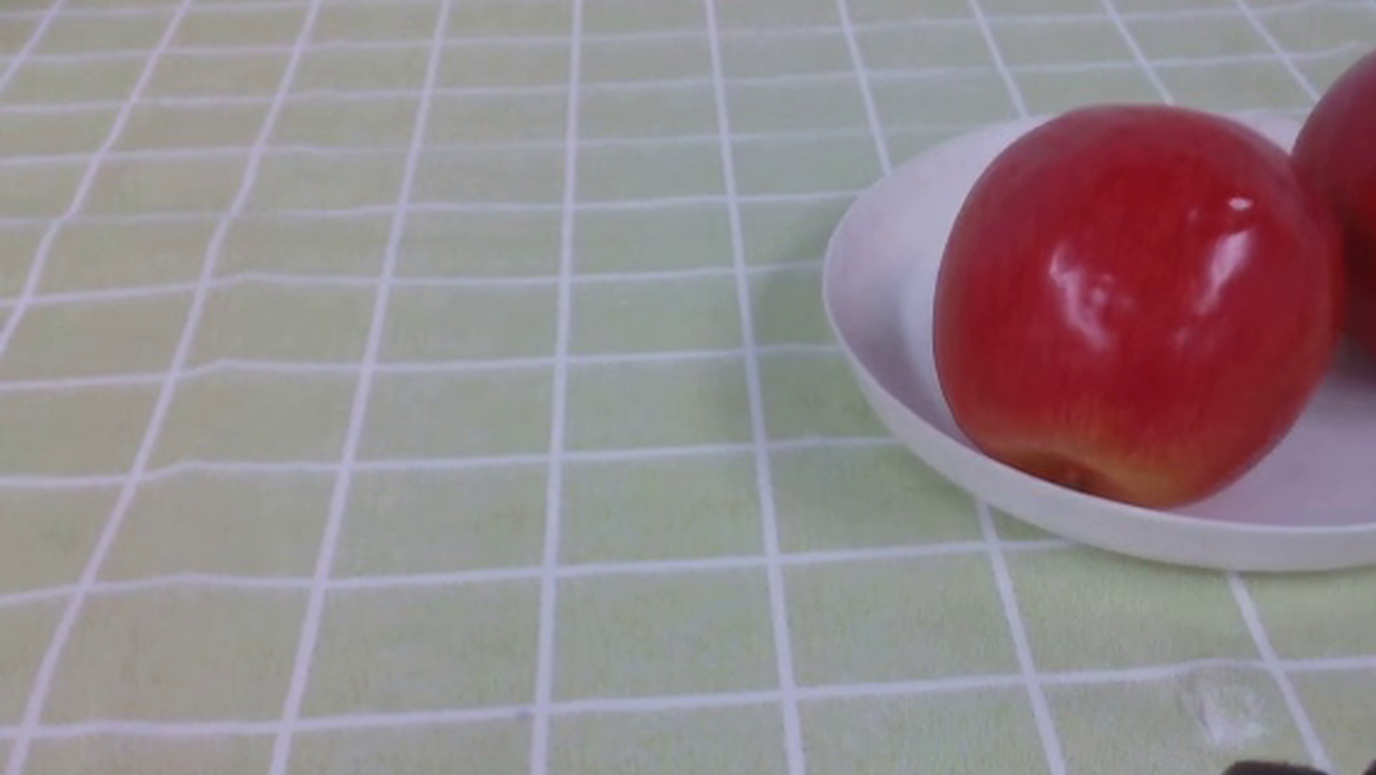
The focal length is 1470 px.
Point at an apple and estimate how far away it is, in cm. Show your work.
Position in the image: (1138, 298)
Endpoints: (943, 252), (1335, 350)
Span in the image = √((1335 - 943)² + (350 - 252)²) = 404 px
Actual span ≈ 8.0 cm
Depth = focal length × actual span / span in the image = 1470 × 8.0 / 404 = 29.1 cm
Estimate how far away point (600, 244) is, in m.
0.42
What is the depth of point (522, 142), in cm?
46.5
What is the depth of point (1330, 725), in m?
0.28
